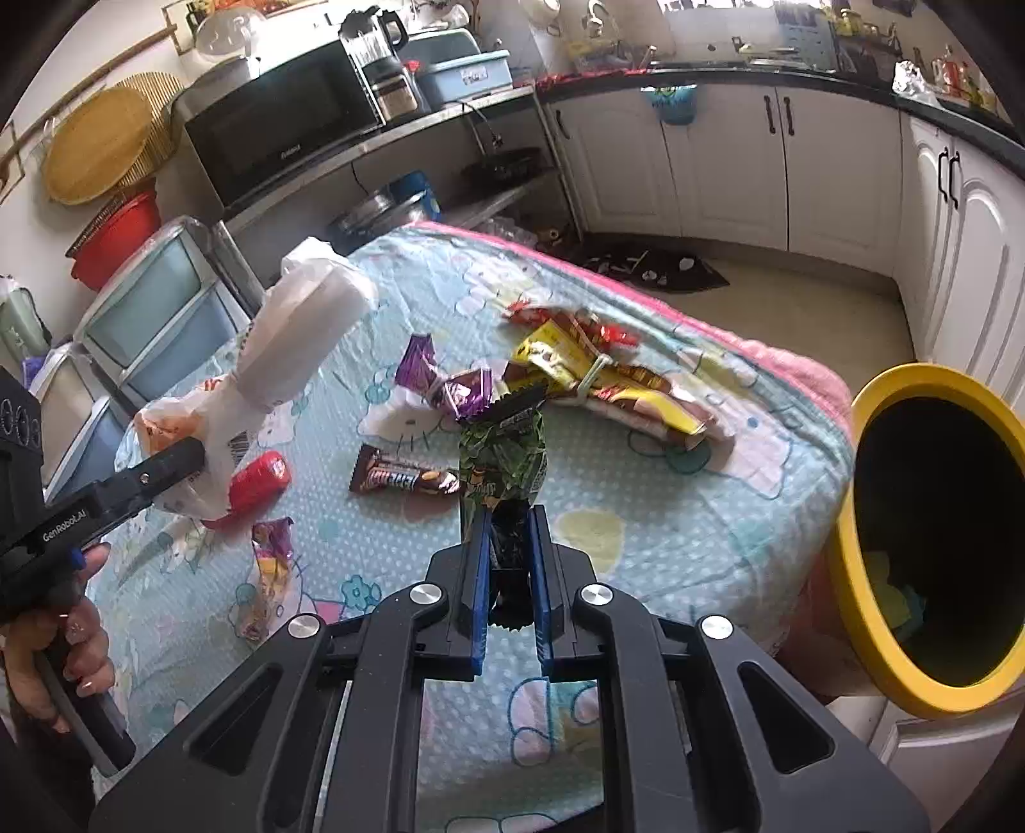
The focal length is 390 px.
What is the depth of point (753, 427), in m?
0.175
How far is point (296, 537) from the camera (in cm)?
22.8
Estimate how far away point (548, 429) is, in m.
0.222
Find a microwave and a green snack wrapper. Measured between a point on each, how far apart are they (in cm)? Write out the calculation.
Microwave: pixel (286, 116), depth ≈ 54.4 cm
Green snack wrapper: pixel (503, 458), depth ≈ 11.9 cm
Gap in the image plane ≈ 81.0 cm
Depth gap = 54.4 − 11.9 = 42.5 cm
Total distance = √(gap in the image plane² + depth gap²) = √(81.0² + 42.5²) = 91.5 cm
